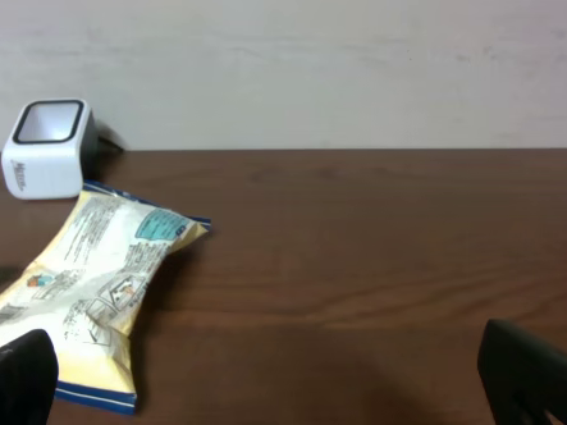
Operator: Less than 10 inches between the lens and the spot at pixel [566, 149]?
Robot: no
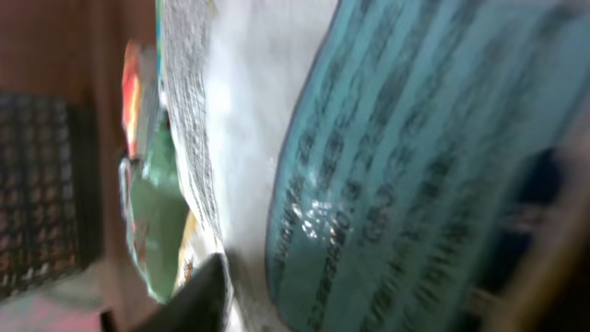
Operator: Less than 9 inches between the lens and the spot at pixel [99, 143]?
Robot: no
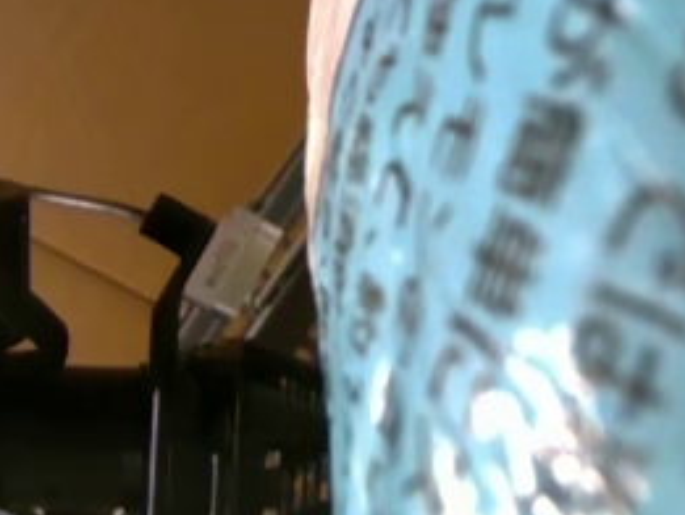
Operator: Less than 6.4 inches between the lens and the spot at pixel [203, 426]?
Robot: no
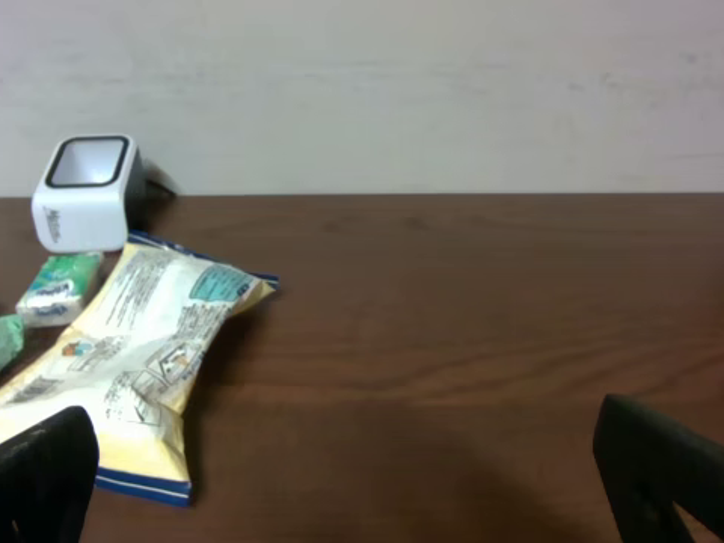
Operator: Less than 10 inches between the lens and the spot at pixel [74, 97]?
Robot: no
